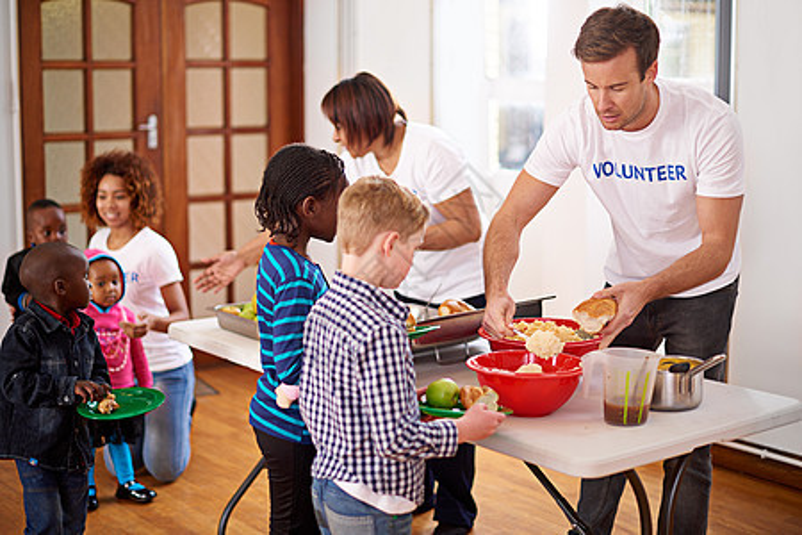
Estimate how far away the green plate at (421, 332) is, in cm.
251.6
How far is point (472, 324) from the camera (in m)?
2.604
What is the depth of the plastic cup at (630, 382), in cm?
204.3
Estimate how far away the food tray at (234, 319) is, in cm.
296.0
